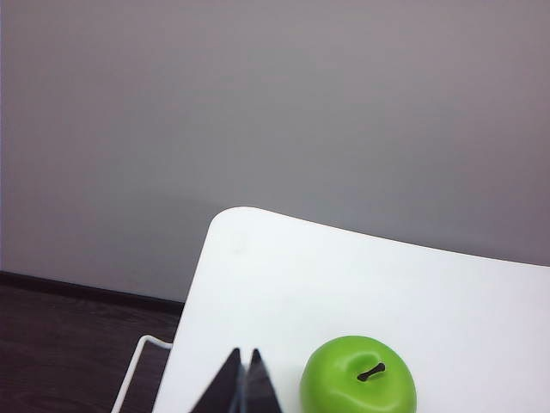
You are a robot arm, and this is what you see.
closer to camera: the apple seen at [358, 379] or the point at [8, 58]?
apple seen at [358, 379]

closer to camera: the point at [32, 66] or the point at [168, 251]?
point at [32, 66]

closer to camera: the point at [75, 84] or the point at [280, 386]?
point at [280, 386]

closer to camera: the point at [519, 341] or the point at [394, 62]?
point at [519, 341]

How far is the point at [280, 386] from the apple seen at [358, 379]? (Unit: centimeters) Leave out the unit.
7.8

So how far is the point at [8, 58] from the point at [519, 341]? (Unit: centimeters) Leave out the unit.
91.2

